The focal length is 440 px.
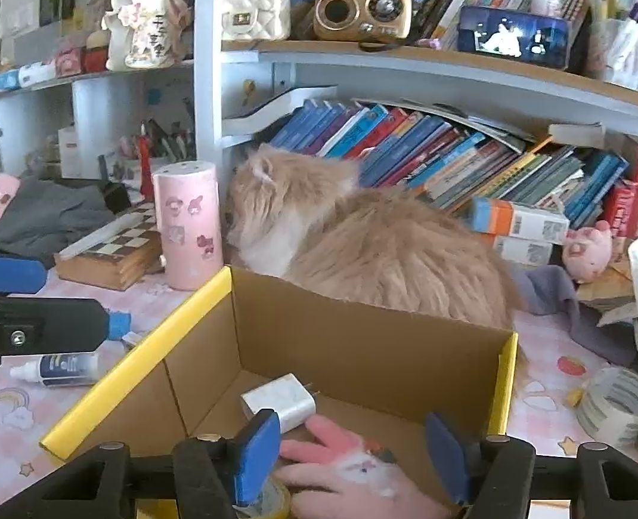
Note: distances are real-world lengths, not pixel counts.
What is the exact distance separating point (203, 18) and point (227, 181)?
0.897ft

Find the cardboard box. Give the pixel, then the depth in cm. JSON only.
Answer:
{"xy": [366, 333], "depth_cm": 33.5}

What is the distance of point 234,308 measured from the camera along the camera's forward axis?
1.251 ft

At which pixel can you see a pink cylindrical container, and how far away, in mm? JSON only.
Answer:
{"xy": [187, 225], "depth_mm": 548}

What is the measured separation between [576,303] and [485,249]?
0.168 m

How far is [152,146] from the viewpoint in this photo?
3.049 feet

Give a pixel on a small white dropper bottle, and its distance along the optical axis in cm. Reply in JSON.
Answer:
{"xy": [59, 368], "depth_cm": 38.8}

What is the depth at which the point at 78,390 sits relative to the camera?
0.398m

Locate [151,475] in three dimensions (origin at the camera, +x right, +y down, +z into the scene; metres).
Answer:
(-0.036, 0.043, 0.080)

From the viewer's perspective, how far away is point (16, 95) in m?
0.992

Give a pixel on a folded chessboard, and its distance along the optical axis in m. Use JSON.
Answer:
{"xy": [115, 255], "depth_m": 0.580}

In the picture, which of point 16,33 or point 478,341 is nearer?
point 478,341

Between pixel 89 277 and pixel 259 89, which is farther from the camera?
pixel 259 89

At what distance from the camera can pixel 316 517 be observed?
257 mm

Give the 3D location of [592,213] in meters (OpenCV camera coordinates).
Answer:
(0.412, -0.080, 0.585)

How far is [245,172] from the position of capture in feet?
1.959

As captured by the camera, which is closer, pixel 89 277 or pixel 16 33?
pixel 89 277

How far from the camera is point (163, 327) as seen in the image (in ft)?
0.964

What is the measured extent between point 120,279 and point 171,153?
1.446 ft

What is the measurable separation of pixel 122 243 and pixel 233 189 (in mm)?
190

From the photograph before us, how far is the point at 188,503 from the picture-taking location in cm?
6.5

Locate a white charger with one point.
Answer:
[282,401]

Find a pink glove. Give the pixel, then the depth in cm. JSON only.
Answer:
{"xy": [360, 482], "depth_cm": 27.8}
